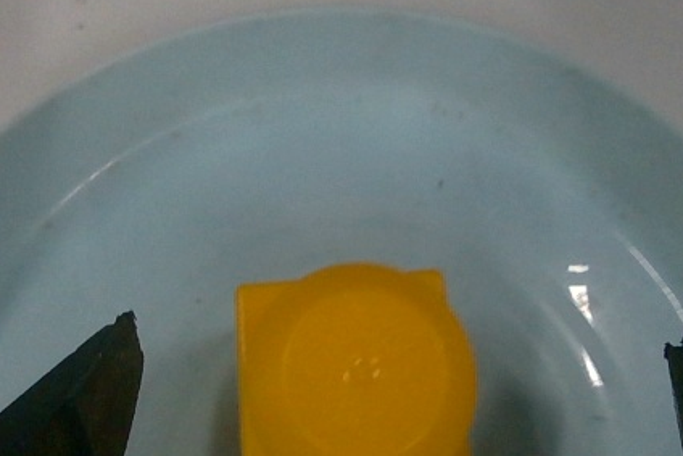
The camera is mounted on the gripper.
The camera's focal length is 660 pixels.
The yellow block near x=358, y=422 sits 2.7 centimeters from the gripper's fingertips.
